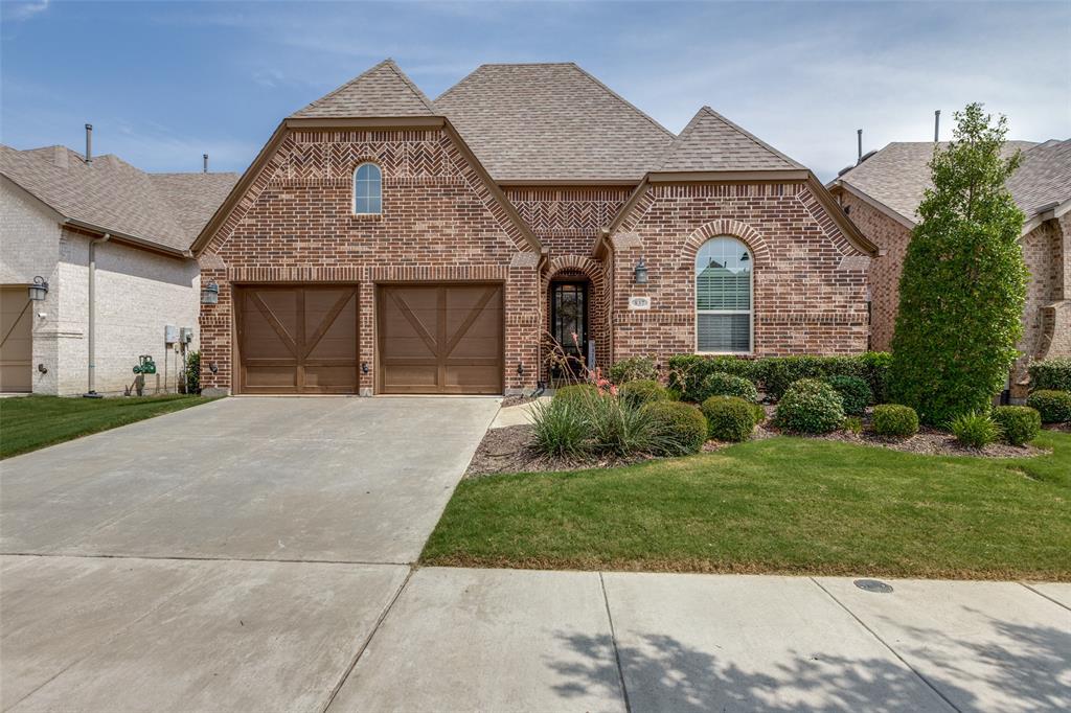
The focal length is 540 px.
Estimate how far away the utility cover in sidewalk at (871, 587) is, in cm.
388.7
